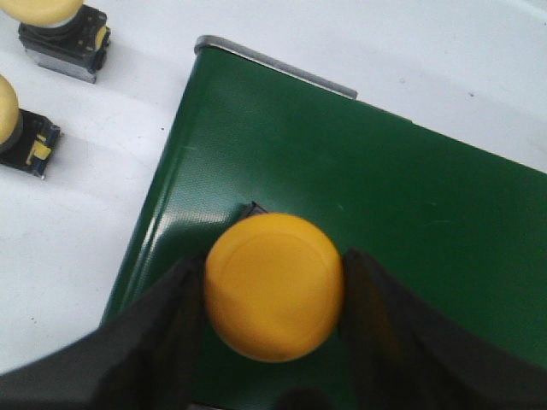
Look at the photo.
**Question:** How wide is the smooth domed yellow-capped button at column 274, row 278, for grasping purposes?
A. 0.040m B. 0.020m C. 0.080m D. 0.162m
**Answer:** A

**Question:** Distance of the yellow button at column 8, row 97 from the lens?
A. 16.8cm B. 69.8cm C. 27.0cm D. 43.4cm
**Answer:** A

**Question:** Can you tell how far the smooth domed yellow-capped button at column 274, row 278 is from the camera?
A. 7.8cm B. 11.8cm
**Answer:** B

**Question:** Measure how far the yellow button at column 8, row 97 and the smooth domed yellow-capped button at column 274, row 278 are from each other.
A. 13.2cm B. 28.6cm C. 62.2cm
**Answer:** A

